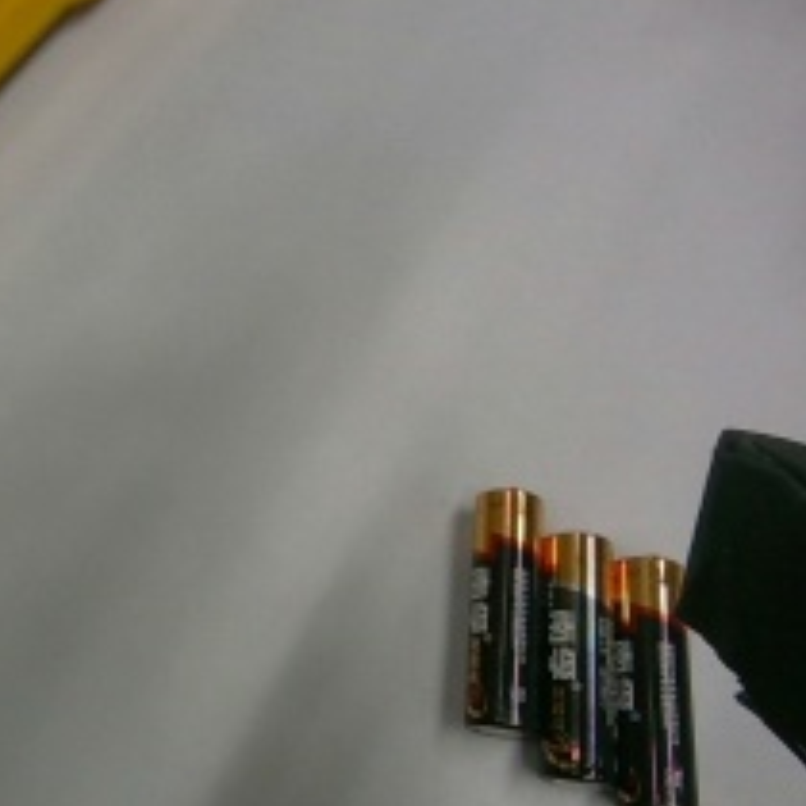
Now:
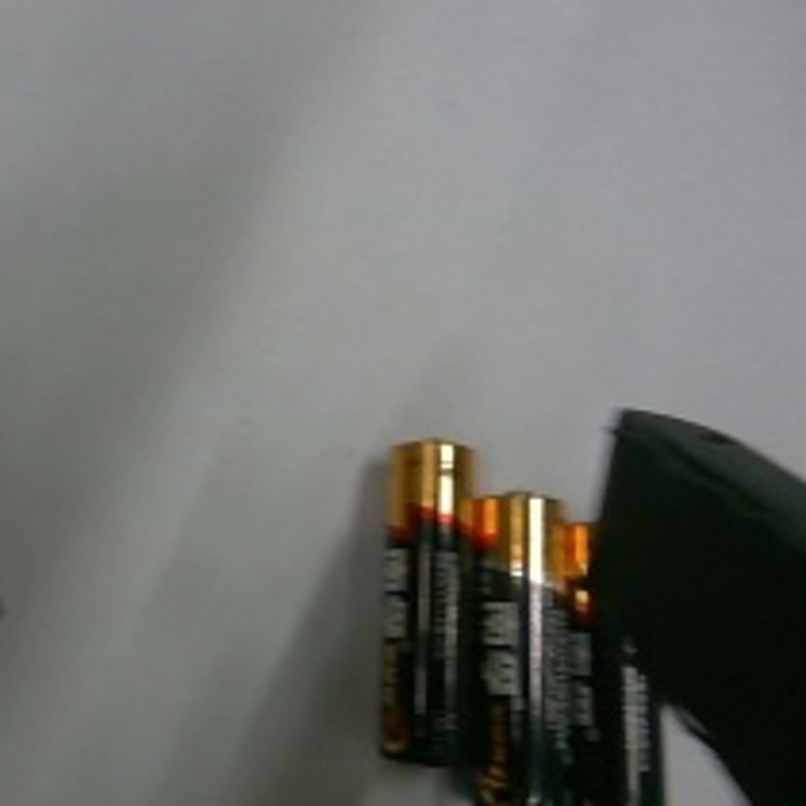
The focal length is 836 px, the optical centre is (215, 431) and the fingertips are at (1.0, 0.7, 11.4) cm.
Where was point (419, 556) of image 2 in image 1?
[500, 574]
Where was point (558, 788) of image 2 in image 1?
[608, 756]
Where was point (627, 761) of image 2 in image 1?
[664, 738]
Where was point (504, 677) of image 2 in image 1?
[565, 666]
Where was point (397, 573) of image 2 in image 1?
[482, 585]
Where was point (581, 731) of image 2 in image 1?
[626, 714]
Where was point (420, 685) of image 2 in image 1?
[499, 669]
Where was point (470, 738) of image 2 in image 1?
[537, 711]
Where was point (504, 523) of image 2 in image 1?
[565, 554]
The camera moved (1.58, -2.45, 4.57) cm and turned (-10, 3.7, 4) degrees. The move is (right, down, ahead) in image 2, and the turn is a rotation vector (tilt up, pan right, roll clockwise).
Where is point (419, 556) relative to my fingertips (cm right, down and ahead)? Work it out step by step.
Match in image 1: (500, 574)
Lens distortion: small
With the camera's turn undone = (500, 574) rotated by (10, -3.7, -4) degrees = (442, 408)
Parallax in y = 408 − 556 = -148 px
Pixels from centre = 408 − 431 = -23 px
Depth = (focal length × move down − pixels from centre × move ahead) / parallax = (836 × (-2.45) − (-23) × 4.57) / (-148) = (-2048.2 − (-105.11)) / (-148) = -1943.09 / (-148) = 13.1 cm
Right of the camera = (x − centre x) × depth / focal length = (419 − 215) × 13.1 / 836 = 3.2 cm
Down from the camera = (y − centre y) × depth / focal length = (556 − 431) × 13.1 / 836 = 2.0 cm
From the fingertips = (right, down, depth) − fingertips = (3.2, 2.0, 13.1) − (1.0, 0.7, 11.4) = (2.2, 1.3, 1.7) cm
Between the fingers? maybe
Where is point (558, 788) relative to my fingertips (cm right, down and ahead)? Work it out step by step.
Match in image 1: (608, 756)
Lens distortion: small
With the camera's turn undone = (608, 756) rotated by (10, -3.7, -4) degrees = (543, 567)
Parallax in y = 567 − 788 = -221 px
Pixels from centre = 567 − 431 = 136 px
Depth = (focal length × move down − pixels from centre × move ahead) / parallax = (836 × (-2.45) − 136 × 4.57) / (-221) = (-2048.2 − 621.52) / (-221) = -2669.72 / (-221) = 12.1 cm
Right of the camera = (x − centre x) × depth / focal length = (558 − 215) × 12.1 / 836 = 5.0 cm
Down from the camera = (y − centre y) × depth / focal length = (788 − 431) × 12.1 / 836 = 5.2 cm
From the fingertips = (right, down, depth) − fingertips = (5.0, 5.2, 12.1) − (1.0, 0.7, 11.4) = (4.0, 4.5, 0.7) cm
Between the fingers? no
